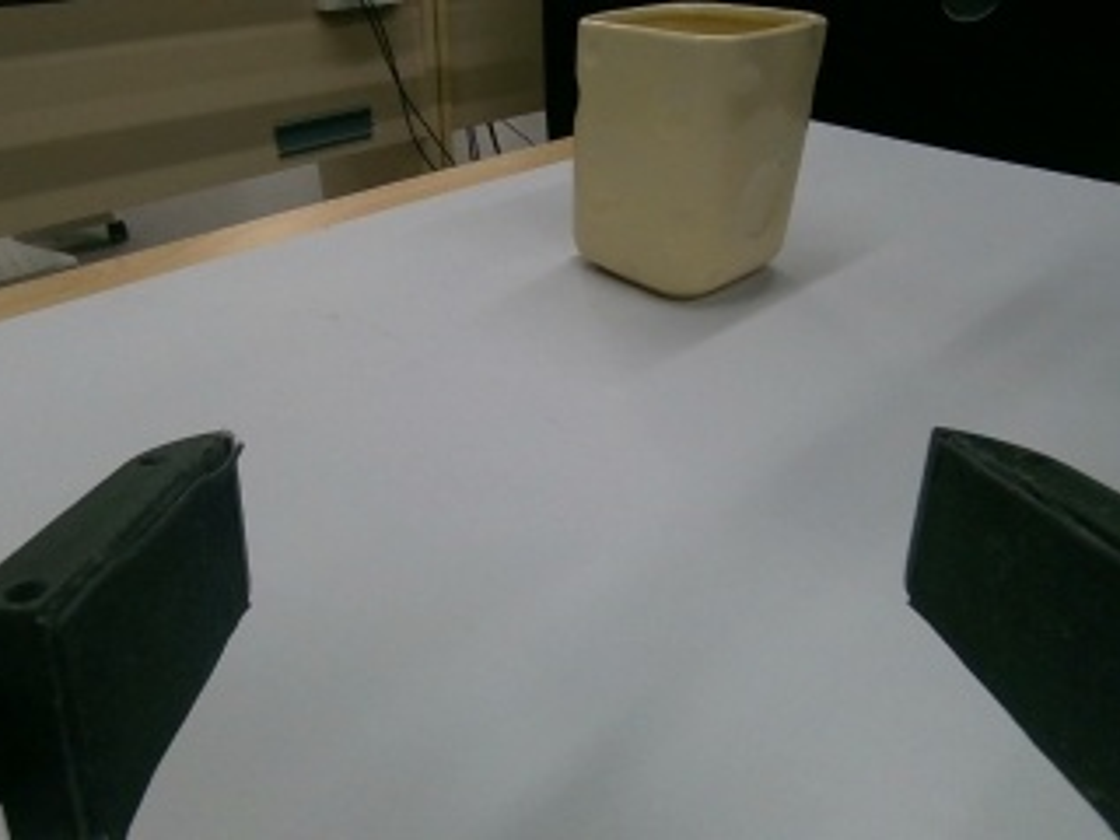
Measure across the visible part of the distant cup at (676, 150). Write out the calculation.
Physical size ≈ 9.7 cm
Opposite edges: (575, 150), (803, 150)
Apparent size = 803 − 575 = 228 px
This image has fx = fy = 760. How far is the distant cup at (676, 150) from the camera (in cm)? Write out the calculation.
Depth = focal length × physical size ÷ apparent size = 760 × 9.7 ÷ 228 = 32.3 cm
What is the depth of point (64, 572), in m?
0.062
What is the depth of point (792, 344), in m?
0.309
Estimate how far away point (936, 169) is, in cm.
48.4
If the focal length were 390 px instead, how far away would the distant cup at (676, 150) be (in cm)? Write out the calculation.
Depth = focal length × physical size ÷ apparent size = 390 × 9.7 ÷ 228 = 16.6 cm
